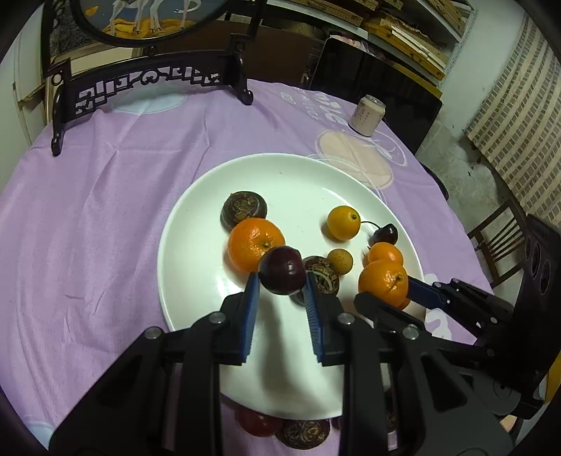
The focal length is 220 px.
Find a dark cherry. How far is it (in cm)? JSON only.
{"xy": [282, 269], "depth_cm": 11.0}
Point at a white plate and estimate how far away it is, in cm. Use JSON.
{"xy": [182, 225], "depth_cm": 15.8}
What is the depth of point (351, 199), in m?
0.25
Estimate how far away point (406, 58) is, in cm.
86.5
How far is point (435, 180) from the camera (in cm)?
121.3
